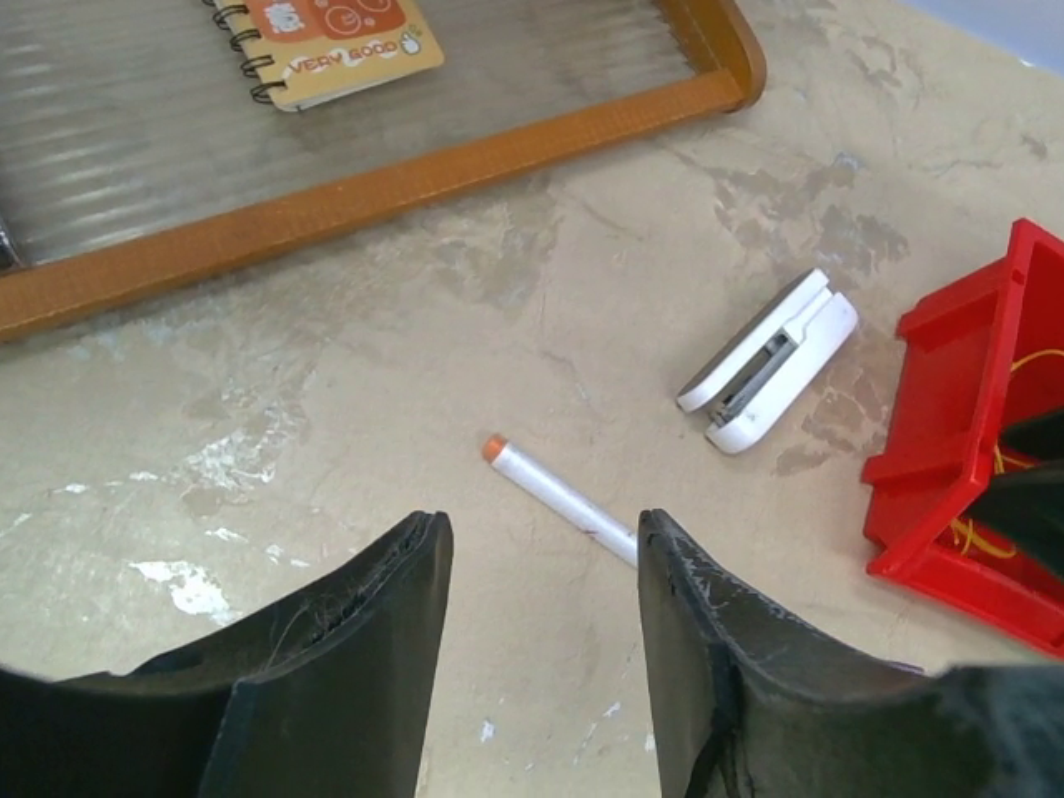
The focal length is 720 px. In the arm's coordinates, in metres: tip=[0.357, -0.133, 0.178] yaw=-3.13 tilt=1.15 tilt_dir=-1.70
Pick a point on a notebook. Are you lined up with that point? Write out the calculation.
Notebook: pixel (336, 40)
Where the gripper would land if lowered straight down: (439, 575)
Error right in the image ≈ -0.063 m
Error up in the image ≈ 0.223 m
Image right, in the arm's axes = (cos(yaw), sin(yaw)) = (cos(-3.13), sin(-3.13)) = (-1.000, -0.012)
Image up, in the arm's axes = (-sin(yaw), cos(yaw)) = (0.012, -1.000)
Move = error right * image right + error up * image up = -0.063 * (-1.000, -0.012) + 0.223 * (0.012, -1.000) = (0.066, -0.222) m
Target = tip + move = (0.357, -0.133) + (0.066, -0.222) = (0.423, -0.355) m
Length of the move = sqrt(0.066^2 + (-0.222)^2) = 0.232 m
Lined up (within 0.02 m)? 0.232 >= 0.02, so no
